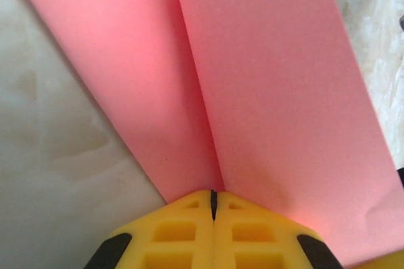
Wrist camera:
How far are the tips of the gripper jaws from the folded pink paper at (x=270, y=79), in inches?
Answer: 2.0 inches
